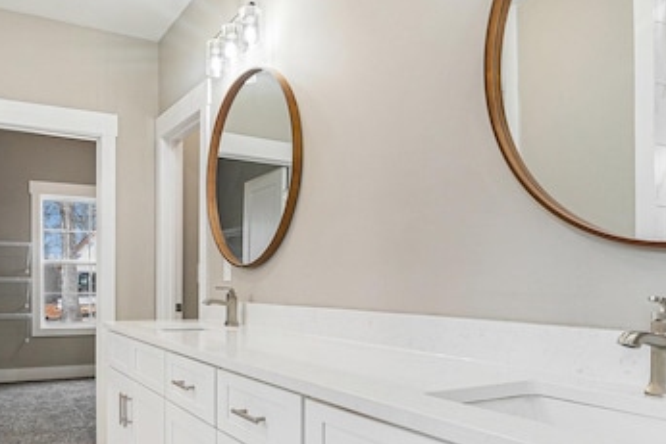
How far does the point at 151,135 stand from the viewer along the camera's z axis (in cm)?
391

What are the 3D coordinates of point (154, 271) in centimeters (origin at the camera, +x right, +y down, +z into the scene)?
(-120, 34, 379)

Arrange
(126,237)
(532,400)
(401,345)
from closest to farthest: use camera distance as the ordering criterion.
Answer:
(532,400) < (401,345) < (126,237)

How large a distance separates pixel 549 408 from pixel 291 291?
4.14 feet

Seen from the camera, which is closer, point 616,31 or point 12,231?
point 616,31

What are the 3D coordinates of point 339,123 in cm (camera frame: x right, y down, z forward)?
(2, -33, 208)

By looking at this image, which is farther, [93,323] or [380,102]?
[93,323]

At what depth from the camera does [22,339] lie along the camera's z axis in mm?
5821

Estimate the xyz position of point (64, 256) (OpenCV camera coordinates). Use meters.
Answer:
(-2.95, 0.39, 6.14)

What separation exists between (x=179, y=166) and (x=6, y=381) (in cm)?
359

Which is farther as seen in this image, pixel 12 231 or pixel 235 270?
pixel 12 231

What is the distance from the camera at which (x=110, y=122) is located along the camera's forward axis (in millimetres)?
3749

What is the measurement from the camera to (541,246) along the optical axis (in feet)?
4.45

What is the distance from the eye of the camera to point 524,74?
1432 millimetres

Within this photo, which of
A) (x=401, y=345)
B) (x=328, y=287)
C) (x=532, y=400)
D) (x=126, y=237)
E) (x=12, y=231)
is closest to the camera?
(x=532, y=400)

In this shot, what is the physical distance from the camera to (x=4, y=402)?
476cm

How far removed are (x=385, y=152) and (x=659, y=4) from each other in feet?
2.66

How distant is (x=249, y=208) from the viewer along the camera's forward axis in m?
2.61

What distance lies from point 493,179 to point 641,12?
0.44 meters

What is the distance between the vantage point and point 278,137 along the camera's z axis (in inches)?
95.4

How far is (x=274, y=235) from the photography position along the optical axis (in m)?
2.38

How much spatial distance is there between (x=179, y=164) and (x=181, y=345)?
232 cm

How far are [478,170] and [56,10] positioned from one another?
10.1ft
